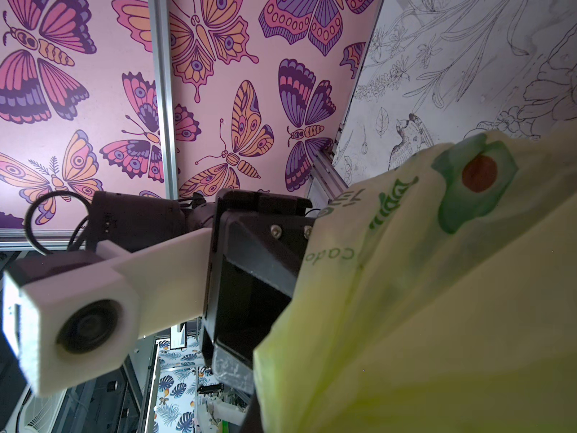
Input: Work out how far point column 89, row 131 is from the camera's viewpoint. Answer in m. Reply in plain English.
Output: Along the camera's viewing axis, point column 89, row 131 is 0.508 meters out.
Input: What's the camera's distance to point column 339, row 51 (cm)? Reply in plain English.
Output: In camera coordinates, point column 339, row 51 has a depth of 54.2 centimeters.
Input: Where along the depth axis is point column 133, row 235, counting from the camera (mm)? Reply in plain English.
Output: In this image, the depth of point column 133, row 235 is roughly 171 millimeters.
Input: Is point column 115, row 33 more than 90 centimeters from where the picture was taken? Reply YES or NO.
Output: NO
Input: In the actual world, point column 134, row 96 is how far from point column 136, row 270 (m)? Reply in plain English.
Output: As the crow flies, point column 134, row 96 to point column 136, row 270 is 0.519 meters.
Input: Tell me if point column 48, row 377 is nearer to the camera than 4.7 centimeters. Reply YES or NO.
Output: NO
